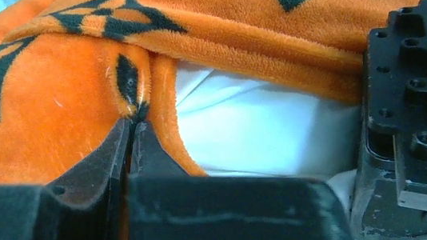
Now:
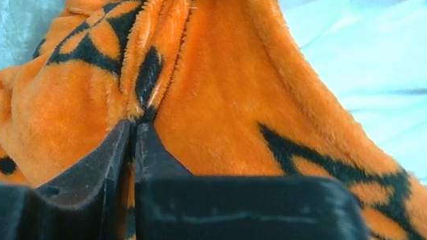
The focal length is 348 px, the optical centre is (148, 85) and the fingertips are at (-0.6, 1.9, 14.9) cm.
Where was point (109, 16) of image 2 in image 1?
out of view
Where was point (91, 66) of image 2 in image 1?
out of view
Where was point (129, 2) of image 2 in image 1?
[13, 45]
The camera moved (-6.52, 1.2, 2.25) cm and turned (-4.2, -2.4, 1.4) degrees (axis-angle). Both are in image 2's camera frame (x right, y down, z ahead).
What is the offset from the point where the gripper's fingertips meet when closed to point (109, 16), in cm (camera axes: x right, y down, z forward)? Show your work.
Match in image 1: out of view, so can't triangulate
Depth ≈ 16.8 cm
Right of the camera = (x - centre x) * depth / focal length = (109 - 148) * 16.8 / 348 = -1.9 cm
Down from the camera = (y - centre y) * depth / focal length = (16 - 85) * 16.8 / 348 = -3.3 cm
From the fingertips = (right, down, depth) - fingertips = (-1.9, -3.3, 16.8) - (-0.6, 1.9, 14.9) = (-1.3, -5.2, 1.9) cm
Is that point where the fingertips would close? no
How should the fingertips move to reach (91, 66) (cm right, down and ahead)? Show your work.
Match in image 1: out of view, so can't triangulate
Depth ≈ 16.2 cm
Right of the camera = (x - centre x) * depth / focal length = (91 - 148) * 16.2 / 348 = -2.7 cm
Down from the camera = (y - centre y) * depth / focal length = (66 - 85) * 16.2 / 348 = -0.9 cm
From the fingertips = (right, down, depth) - fingertips = (-2.7, -0.9, 16.2) - (-0.6, 1.9, 14.9) = (-2.1, -2.8, 1.3) cm
Is that point where the fingertips would close? no
